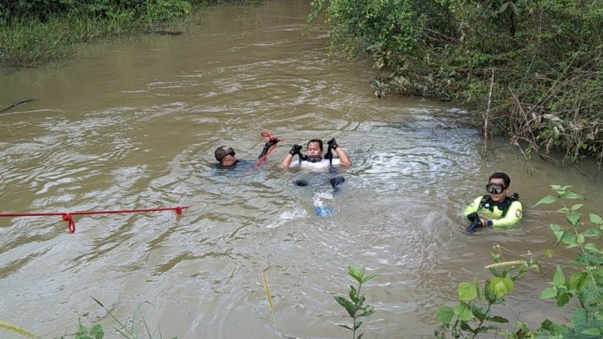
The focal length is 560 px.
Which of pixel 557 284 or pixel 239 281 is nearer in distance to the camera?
pixel 557 284

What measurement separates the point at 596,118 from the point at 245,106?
19.1 ft

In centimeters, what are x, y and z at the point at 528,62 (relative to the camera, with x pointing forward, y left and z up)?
(790, -325, 153)

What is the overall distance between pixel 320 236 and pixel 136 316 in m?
2.01

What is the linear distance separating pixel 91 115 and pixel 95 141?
1387mm

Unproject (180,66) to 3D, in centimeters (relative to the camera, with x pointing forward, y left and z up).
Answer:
(1305, 276, 236)

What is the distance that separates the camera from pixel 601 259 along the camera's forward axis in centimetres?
242

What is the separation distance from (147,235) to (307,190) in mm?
1997

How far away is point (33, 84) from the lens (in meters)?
11.8

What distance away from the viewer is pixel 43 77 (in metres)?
12.3

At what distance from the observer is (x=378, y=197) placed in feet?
21.7

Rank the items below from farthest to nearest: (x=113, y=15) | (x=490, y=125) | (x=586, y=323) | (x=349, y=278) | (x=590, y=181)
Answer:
(x=113, y=15)
(x=490, y=125)
(x=590, y=181)
(x=349, y=278)
(x=586, y=323)

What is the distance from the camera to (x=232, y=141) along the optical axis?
868cm

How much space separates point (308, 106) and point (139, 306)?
605cm

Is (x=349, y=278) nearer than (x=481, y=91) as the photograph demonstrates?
Yes

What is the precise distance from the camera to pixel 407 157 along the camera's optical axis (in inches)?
301

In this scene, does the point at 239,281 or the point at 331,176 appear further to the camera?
the point at 331,176

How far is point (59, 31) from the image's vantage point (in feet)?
49.6

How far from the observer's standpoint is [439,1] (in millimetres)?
9565

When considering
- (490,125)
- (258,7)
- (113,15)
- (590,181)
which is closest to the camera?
(590,181)

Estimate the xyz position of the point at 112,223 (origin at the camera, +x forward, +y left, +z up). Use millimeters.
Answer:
(6251, 2052, -584)

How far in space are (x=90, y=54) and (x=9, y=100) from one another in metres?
3.76

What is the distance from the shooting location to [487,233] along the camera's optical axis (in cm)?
572
